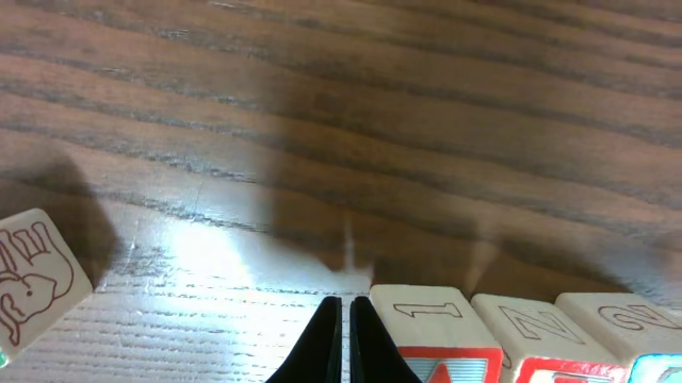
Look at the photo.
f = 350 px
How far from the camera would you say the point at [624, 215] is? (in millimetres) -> About 112mm
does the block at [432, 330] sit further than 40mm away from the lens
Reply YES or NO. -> YES
